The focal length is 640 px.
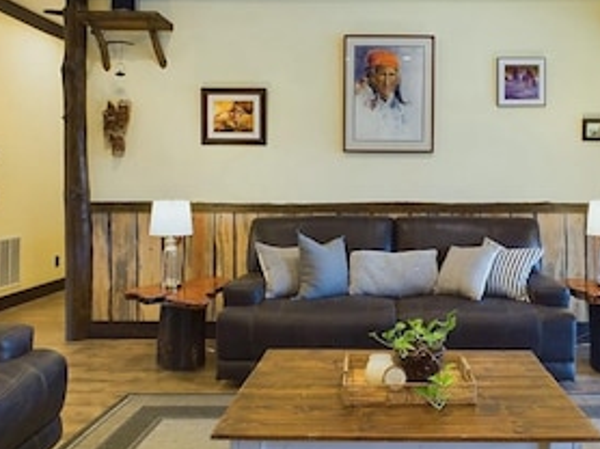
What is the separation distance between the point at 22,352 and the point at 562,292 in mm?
2948

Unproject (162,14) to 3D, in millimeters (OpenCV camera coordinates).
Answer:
(-1046, -1670, 5174)

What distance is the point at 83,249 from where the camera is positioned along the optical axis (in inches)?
204

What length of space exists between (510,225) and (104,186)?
3.16 meters

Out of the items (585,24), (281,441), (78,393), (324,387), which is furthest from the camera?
(585,24)

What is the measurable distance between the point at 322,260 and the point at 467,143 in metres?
1.60

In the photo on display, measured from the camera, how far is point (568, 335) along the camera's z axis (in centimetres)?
366

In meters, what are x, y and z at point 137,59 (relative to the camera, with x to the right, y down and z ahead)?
(-1.25, -1.32, 5.23)

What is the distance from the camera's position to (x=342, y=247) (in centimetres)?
437

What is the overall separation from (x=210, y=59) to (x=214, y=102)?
34 centimetres

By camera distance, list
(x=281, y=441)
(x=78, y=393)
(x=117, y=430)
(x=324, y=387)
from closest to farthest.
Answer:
(x=281, y=441) < (x=324, y=387) < (x=117, y=430) < (x=78, y=393)

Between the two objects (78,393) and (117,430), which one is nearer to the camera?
(117,430)

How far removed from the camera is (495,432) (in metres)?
1.92

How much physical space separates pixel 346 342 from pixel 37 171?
4769 millimetres

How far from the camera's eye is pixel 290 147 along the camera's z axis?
5097 mm

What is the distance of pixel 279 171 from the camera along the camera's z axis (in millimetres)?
5116

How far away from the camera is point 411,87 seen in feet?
16.1

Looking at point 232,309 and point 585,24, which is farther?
point 585,24

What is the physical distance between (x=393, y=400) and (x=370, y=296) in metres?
1.97

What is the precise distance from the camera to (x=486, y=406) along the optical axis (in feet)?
7.05

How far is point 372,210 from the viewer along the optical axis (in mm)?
5008

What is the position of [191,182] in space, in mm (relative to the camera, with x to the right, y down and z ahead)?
(-827, -344, 5222)

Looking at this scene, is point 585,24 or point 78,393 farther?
point 585,24
